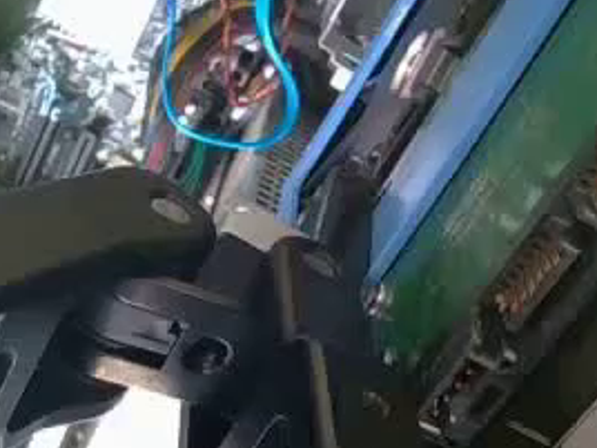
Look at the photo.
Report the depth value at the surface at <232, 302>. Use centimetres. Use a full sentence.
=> Looking through the camera, the surface at <232, 302> is about 11.8 centimetres away.
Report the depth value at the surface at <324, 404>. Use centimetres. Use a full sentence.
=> Looking through the camera, the surface at <324, 404> is about 8.8 centimetres away.
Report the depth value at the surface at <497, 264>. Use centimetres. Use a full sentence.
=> Looking through the camera, the surface at <497, 264> is about 11.6 centimetres away.
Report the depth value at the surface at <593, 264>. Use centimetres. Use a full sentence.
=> Looking through the camera, the surface at <593, 264> is about 10.4 centimetres away.
